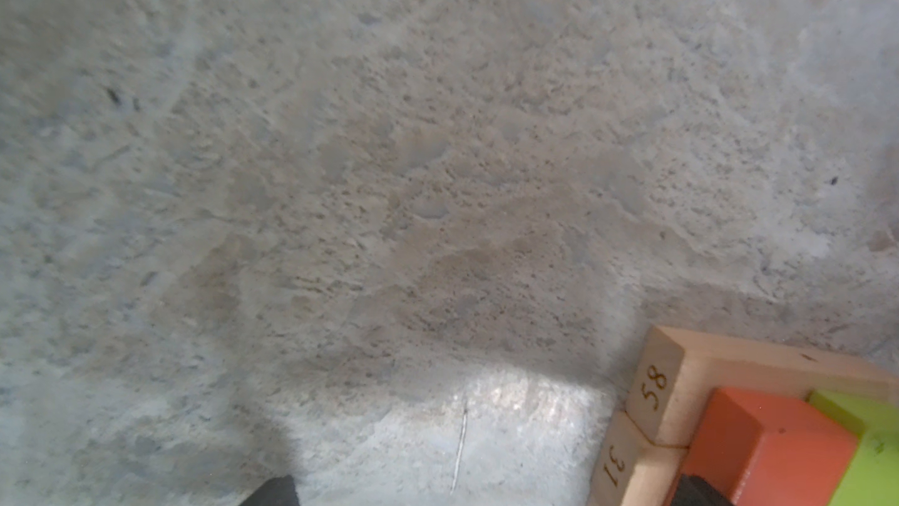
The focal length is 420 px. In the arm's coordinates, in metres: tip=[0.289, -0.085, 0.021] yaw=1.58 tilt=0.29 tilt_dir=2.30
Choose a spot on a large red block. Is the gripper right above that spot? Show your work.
Large red block: pixel (770, 451)
Spot straight below the gripper: (472, 449)
Error right in the image ≈ 0.058 m
Error up in the image ≈ 0.013 m
Image right, in the arm's axes = (cos(yaw), sin(yaw)) = (cos(1.58), sin(1.58)) = (-0.009, 1.000)
Image up, in the arm's axes = (-sin(yaw), cos(yaw)) = (-1.000, -0.009)
Move = error right × image right + error up × image up = 0.058 × (-0.009, 1.000) + 0.013 × (-1.000, -0.009) = (-0.014, 0.058) m
New position = tip + move = (0.289, -0.085) + (-0.014, 0.058) = (0.275, -0.027) m
Distance to move = √((-0.014)² + 0.058²) = 0.060 m
Lined up (within 0.02 m)? 0.060 ≥ 0.02, so no
